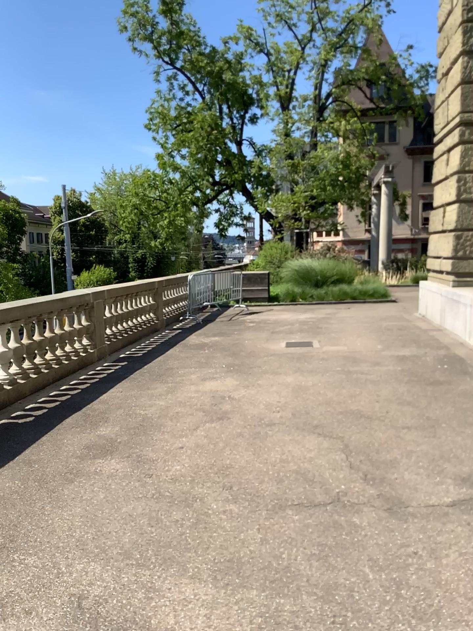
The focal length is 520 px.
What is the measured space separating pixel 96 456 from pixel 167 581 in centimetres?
184

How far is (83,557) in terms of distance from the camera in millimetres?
2727

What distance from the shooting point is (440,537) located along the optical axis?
8.94 ft

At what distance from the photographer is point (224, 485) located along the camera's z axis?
11.4 ft

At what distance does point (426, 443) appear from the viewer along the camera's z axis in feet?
13.2

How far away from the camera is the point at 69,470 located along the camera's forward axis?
3865 mm

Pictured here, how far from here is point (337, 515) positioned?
3021mm

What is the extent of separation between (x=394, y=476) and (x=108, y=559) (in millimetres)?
1898

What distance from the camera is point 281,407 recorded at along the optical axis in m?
4.99

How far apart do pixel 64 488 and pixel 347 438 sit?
216 centimetres

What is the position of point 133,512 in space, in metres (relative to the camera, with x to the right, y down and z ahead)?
(-0.62, 1.24, 3.17)

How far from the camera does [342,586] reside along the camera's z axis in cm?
236

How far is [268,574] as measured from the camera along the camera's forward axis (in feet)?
8.14

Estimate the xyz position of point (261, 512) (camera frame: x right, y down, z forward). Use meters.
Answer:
(0.15, 1.20, 3.09)

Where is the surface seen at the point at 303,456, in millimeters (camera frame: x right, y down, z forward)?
(501, 1093, 3881)
